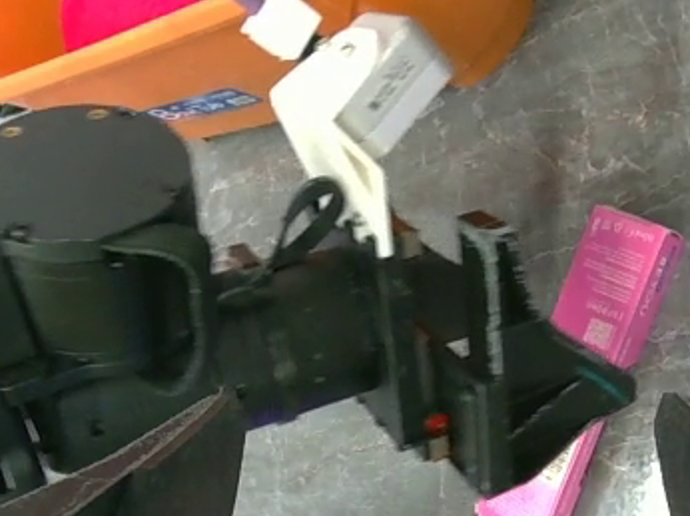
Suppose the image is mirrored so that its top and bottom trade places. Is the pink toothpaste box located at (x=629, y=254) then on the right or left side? right
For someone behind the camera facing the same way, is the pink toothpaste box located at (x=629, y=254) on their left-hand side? no
